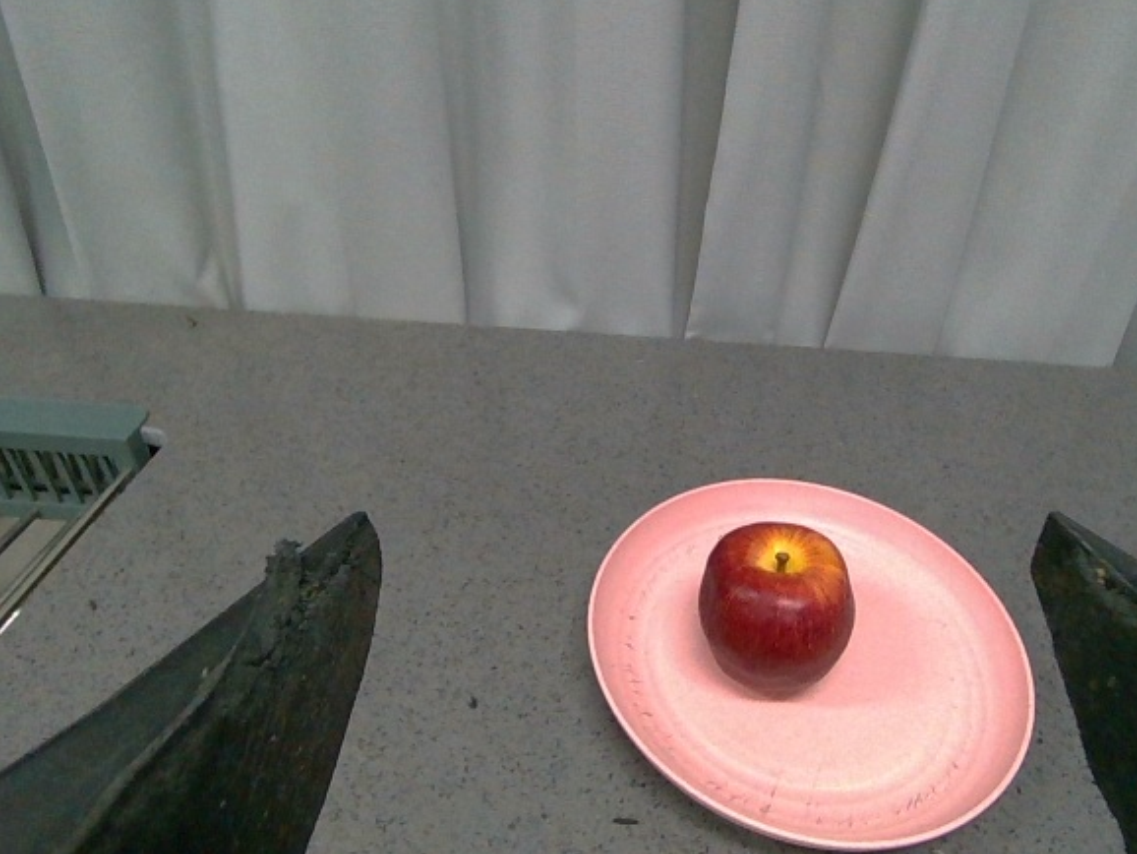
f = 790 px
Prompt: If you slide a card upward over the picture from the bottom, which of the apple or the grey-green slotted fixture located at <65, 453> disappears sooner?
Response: The apple.

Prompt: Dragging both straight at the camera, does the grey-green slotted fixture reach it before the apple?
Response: No.

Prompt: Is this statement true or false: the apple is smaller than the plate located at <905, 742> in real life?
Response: True.

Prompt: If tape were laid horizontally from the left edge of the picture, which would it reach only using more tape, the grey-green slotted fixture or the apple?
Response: The apple.

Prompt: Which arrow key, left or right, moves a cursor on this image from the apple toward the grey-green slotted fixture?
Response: Left.

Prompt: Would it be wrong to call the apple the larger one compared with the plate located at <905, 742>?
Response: Yes.

